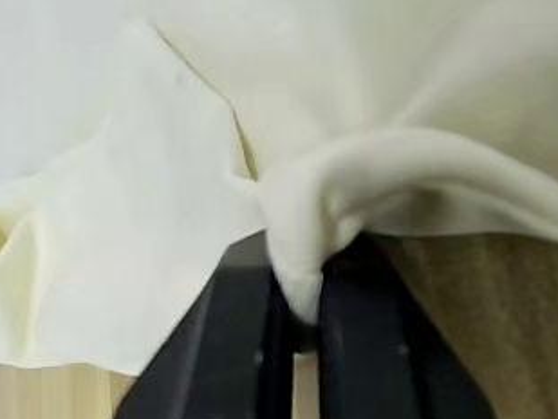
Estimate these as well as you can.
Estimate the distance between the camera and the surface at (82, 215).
Relative to the camera, the surface at (82, 215) sits at a depth of 16 cm.

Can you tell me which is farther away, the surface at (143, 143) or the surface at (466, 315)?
Between the surface at (143, 143) and the surface at (466, 315), the object deeper in the scene is the surface at (143, 143).

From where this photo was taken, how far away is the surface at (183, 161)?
The surface at (183, 161) sits 13 cm from the camera.

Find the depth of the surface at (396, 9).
The distance between the lens and the surface at (396, 9) is 9 cm.

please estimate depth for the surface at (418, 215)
In this image, the depth of the surface at (418, 215) is roughly 8 cm.

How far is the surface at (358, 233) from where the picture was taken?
Along the camera's viewing axis, the surface at (358, 233) is 8 cm out.

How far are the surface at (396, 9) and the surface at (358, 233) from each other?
A straight line from the surface at (396, 9) to the surface at (358, 233) would be 4 cm long.

